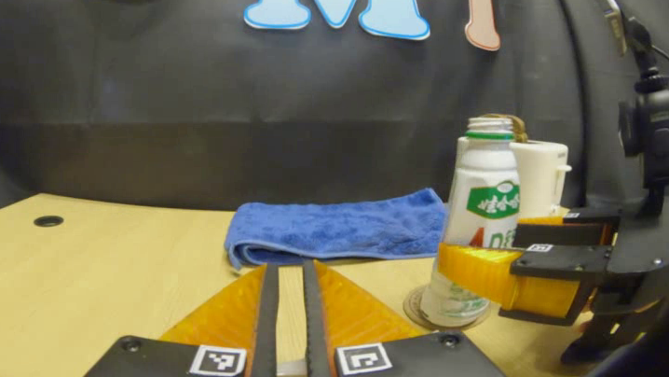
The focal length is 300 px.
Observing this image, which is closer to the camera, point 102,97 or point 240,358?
point 240,358

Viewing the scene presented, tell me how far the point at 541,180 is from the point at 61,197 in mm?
992

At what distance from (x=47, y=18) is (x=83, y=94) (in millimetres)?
258

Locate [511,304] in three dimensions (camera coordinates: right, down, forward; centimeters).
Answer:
(11.0, 8.5, 14.6)

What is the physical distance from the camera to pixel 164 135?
521 millimetres

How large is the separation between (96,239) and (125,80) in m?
0.366

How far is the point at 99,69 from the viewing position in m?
0.439

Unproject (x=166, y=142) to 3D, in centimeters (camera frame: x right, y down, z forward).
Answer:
(-33.3, -9.5, 52.6)

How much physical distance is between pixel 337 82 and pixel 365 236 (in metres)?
0.349

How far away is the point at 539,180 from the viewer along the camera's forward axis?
430mm

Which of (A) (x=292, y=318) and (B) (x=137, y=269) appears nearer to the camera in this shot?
(A) (x=292, y=318)

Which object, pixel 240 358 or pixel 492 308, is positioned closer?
pixel 240 358

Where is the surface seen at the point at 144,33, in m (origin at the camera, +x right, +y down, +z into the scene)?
(-0.386, -0.351, 0.449)

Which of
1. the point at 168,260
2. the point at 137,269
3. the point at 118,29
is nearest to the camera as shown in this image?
the point at 137,269

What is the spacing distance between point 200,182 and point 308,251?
30.3 centimetres

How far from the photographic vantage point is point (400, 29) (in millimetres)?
569

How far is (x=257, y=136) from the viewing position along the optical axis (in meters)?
0.567

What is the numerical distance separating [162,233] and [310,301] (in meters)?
0.437

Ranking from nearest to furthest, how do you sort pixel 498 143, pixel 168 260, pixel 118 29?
pixel 498 143
pixel 168 260
pixel 118 29

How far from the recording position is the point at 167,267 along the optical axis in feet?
1.131

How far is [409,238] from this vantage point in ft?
1.460

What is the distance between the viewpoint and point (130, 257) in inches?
13.58

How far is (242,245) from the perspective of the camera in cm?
38.0
